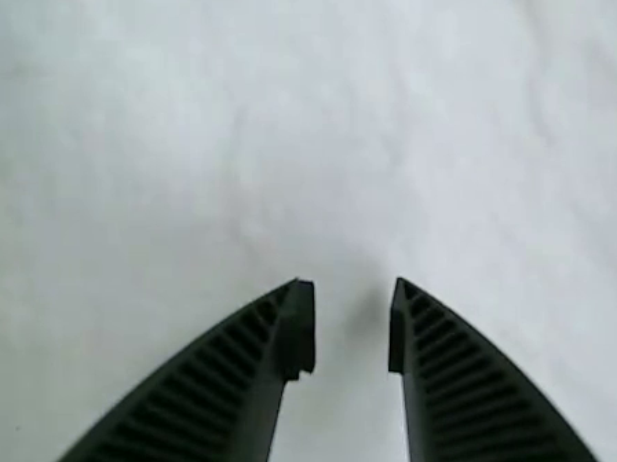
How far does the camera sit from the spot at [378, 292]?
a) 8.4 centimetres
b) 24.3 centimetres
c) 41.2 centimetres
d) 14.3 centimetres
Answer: d
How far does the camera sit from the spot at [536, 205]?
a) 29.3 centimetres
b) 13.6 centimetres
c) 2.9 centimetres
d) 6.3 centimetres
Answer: b
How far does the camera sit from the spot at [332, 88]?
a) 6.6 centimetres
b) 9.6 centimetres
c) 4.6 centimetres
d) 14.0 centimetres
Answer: d
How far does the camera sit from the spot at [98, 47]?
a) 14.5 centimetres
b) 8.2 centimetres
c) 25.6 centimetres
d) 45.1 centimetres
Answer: a
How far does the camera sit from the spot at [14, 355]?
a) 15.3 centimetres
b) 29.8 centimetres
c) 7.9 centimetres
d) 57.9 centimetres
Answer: a
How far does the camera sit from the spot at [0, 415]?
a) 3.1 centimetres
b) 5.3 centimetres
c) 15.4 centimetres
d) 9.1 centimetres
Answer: c
